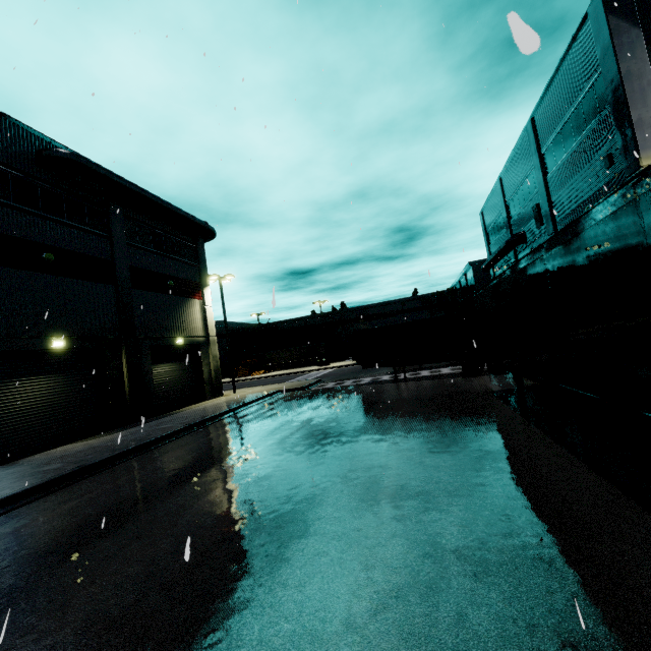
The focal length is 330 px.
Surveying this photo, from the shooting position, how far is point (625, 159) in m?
13.1

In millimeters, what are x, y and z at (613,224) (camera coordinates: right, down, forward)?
(3571, -1253, 4031)

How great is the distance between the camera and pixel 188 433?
14062 mm

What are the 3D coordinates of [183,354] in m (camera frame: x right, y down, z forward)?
(-10.34, 2.11, 23.72)

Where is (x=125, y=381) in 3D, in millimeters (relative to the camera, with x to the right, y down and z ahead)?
(-11197, 3163, 18234)

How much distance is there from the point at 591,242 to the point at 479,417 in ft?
21.6

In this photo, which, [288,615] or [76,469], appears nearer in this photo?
[288,615]

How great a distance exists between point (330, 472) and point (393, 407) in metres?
6.45

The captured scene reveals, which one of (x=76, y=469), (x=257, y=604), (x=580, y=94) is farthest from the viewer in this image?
(x=580, y=94)

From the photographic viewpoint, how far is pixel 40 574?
4.96 metres

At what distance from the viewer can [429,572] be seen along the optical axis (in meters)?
3.75

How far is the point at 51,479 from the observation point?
361 inches

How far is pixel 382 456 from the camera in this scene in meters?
7.75

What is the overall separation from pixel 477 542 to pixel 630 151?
642 inches

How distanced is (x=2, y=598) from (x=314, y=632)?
15.1 ft

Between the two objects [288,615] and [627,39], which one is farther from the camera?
[627,39]

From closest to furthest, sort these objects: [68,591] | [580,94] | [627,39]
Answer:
[68,591] → [627,39] → [580,94]

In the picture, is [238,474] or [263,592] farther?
[238,474]

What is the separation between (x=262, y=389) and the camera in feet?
89.2

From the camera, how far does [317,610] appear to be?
11.3 ft

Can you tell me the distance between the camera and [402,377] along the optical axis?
22375mm

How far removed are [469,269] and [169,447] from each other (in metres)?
71.3

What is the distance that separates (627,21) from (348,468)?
63.5ft
